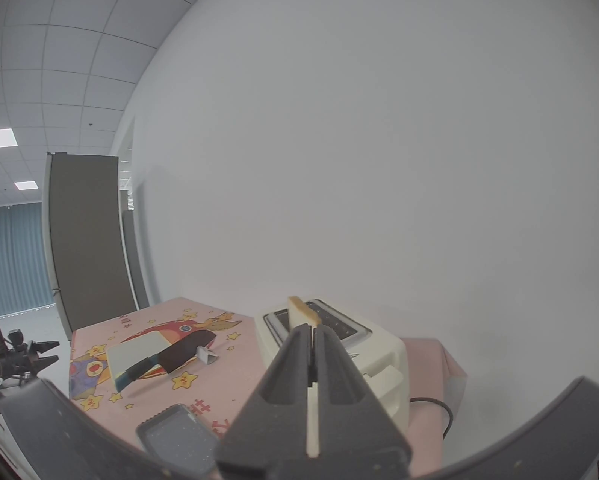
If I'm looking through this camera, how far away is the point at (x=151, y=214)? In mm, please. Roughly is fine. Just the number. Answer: 1142
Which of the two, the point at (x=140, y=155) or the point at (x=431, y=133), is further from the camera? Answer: point at (x=140, y=155)
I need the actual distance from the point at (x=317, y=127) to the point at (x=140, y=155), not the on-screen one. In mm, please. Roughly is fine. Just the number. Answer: 1612
